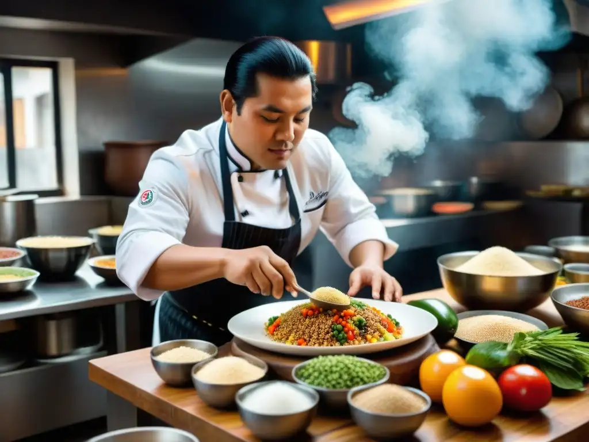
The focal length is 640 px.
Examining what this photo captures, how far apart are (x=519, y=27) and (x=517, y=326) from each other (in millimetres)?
3196

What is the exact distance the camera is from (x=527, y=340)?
58.9 inches

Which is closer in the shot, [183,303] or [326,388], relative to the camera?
[326,388]

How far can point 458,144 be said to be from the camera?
527 cm

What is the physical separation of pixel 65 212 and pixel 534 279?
2.96m

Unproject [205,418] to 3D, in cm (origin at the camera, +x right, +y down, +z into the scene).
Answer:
(-17, 38, 125)

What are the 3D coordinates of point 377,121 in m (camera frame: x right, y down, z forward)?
(0.48, -0.57, 3.70)

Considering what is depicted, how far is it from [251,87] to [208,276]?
21.5 inches

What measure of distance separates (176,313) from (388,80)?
3.26 metres

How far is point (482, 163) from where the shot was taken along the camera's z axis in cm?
525

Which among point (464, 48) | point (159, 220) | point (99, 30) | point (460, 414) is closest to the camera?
point (460, 414)

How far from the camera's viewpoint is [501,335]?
64.2 inches

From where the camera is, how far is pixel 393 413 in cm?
114

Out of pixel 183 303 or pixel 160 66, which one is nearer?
pixel 183 303

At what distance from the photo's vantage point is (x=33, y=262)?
293 centimetres

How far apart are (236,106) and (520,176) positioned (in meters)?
3.69

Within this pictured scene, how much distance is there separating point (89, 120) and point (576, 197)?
3.45 meters

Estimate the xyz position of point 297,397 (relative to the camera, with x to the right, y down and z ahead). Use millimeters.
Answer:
(6, 328, 1188)

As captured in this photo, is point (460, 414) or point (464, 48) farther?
point (464, 48)

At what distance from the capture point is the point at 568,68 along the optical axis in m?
4.71

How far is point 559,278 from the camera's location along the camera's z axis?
95.7 inches

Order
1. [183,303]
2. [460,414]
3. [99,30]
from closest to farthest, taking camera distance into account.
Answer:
[460,414]
[183,303]
[99,30]

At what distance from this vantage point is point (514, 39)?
456 centimetres
